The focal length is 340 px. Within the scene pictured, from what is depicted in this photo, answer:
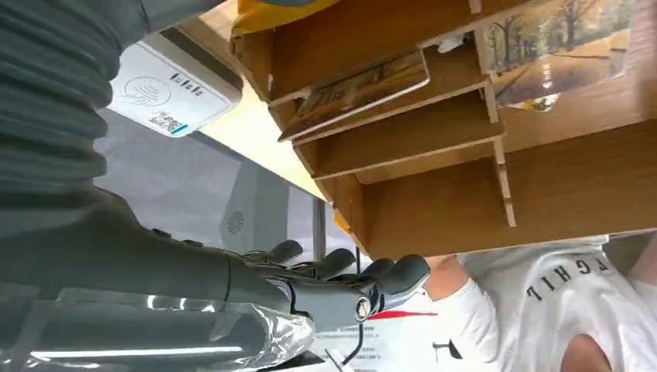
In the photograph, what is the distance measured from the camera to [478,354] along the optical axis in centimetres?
68.0

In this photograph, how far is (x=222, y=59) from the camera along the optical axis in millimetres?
237

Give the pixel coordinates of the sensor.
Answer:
(166, 97)

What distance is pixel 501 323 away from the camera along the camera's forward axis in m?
0.693

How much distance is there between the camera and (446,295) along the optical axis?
66.3 cm

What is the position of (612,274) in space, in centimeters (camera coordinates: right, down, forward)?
(62.5, 19.1, 73.2)

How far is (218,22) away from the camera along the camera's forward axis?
0.211 m

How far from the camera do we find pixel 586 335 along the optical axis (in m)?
0.668

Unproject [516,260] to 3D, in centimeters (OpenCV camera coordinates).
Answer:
(42.4, 16.4, 75.4)

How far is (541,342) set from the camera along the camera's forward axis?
26.44 inches

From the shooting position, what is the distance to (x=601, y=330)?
26.33 inches

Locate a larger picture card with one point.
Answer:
(565,47)
